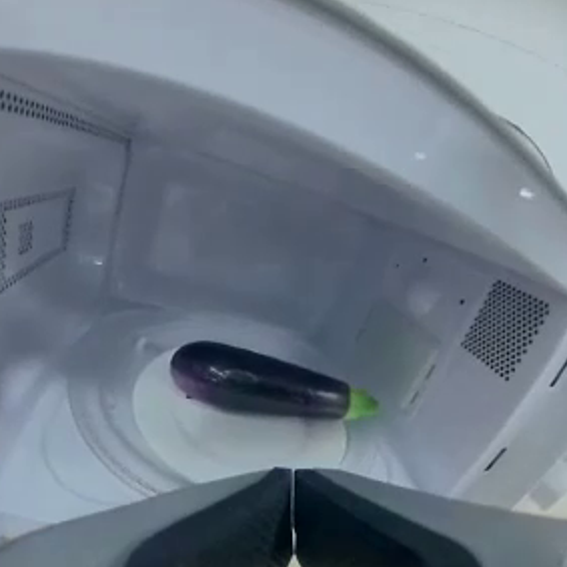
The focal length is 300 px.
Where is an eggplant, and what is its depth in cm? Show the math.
Position in the image: (263, 381)
Edges: (171, 364), (367, 413)
Apparent span = √((367 − 171)² + (413 − 364)²) = 202 px
True span ≈ 14.8 cm
Depth = focal length × true span / apparent span = 300 × 14.8 / 202 = 22.0 cm
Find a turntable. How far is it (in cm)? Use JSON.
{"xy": [121, 429], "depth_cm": 16.8}
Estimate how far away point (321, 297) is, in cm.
39.0
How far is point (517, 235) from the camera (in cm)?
10.1
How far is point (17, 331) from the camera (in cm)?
15.9
